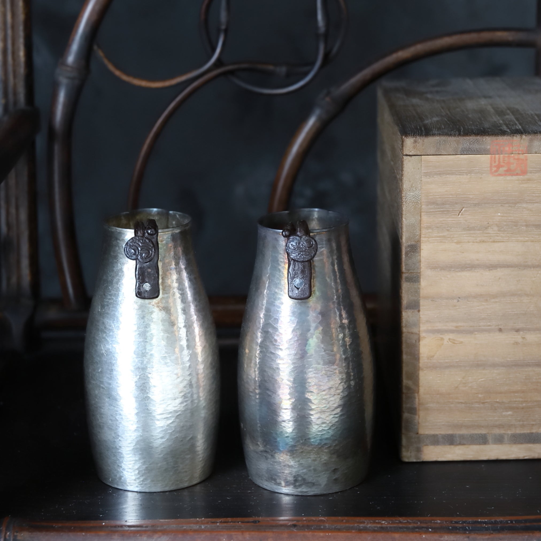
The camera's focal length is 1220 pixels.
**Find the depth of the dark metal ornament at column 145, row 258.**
63.4 centimetres

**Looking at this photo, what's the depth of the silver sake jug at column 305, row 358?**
64.4 centimetres

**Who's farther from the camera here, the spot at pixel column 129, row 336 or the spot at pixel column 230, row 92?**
The spot at pixel column 230, row 92

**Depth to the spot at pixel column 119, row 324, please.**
65.2 centimetres

